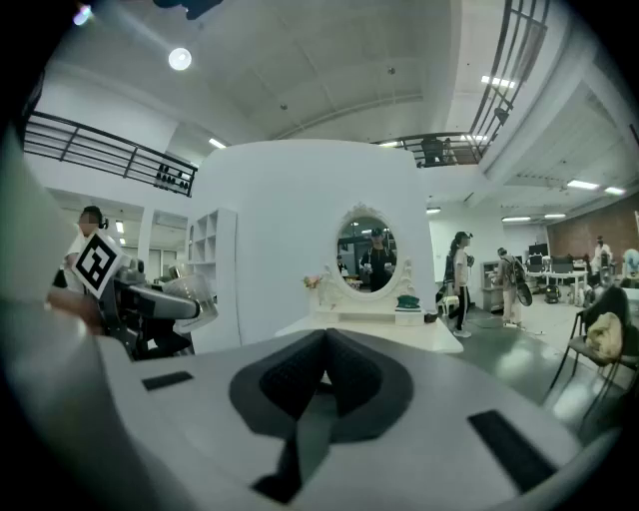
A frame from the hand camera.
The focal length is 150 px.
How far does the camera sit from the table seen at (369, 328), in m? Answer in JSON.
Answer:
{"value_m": 0.852}
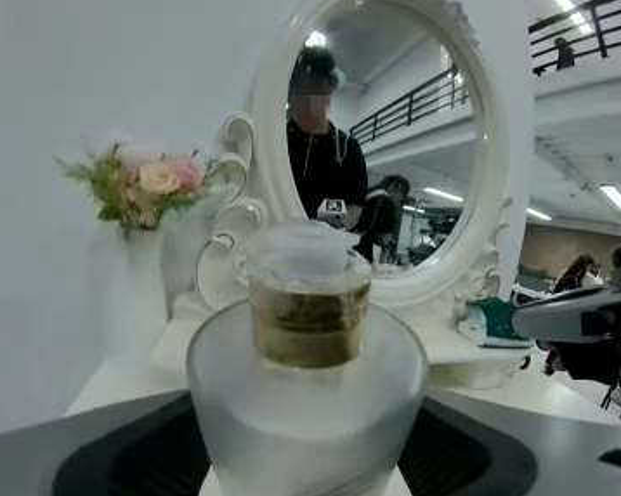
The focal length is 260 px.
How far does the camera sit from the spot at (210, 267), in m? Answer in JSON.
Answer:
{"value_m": 0.383}
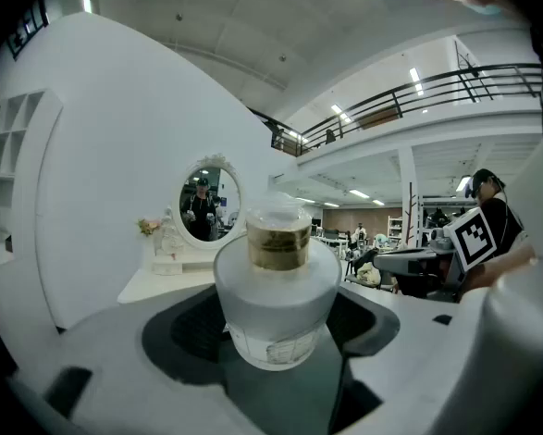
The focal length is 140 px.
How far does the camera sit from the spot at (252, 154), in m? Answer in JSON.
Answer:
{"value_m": 1.189}
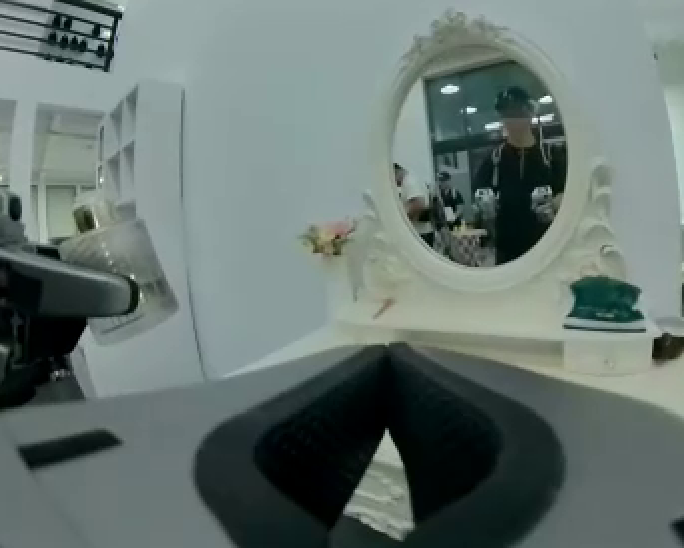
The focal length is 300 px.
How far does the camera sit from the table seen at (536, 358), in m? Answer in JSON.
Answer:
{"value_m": 0.599}
